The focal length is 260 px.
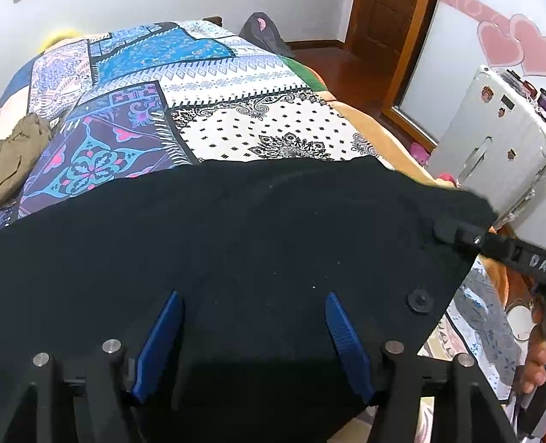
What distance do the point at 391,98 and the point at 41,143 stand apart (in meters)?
1.447

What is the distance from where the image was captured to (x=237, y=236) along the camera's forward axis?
0.491 feet

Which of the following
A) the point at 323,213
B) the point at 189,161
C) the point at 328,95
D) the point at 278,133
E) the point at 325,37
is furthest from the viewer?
the point at 325,37

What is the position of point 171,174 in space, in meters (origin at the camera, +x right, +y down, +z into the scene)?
(-0.071, -0.034, 0.174)

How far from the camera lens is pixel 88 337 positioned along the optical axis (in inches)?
3.95

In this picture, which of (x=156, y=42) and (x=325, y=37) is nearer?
(x=156, y=42)

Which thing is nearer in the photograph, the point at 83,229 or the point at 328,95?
the point at 83,229

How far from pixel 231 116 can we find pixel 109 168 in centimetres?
15.7

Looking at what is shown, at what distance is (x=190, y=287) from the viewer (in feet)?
0.404

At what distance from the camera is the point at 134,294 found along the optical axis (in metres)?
0.117

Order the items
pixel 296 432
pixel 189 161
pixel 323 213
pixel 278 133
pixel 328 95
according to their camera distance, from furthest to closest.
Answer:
pixel 328 95, pixel 278 133, pixel 189 161, pixel 323 213, pixel 296 432

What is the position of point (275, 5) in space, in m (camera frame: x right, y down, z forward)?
(0.051, -1.500, 1.372)

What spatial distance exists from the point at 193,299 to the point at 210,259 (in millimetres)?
25

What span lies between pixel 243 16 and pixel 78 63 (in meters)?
1.388

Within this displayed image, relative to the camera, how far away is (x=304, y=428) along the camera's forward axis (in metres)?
0.090

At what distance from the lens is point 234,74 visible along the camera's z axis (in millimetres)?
361

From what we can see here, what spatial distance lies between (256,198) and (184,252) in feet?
0.200

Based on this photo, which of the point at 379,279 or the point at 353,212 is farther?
the point at 353,212

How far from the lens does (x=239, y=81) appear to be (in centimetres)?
35.4

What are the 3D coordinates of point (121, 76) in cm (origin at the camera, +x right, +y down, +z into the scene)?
(-22.4, -22.3, 30.6)

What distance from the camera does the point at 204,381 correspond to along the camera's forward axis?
0.326ft

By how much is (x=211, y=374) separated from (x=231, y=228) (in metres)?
0.082

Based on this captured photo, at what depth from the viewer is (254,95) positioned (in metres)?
0.347
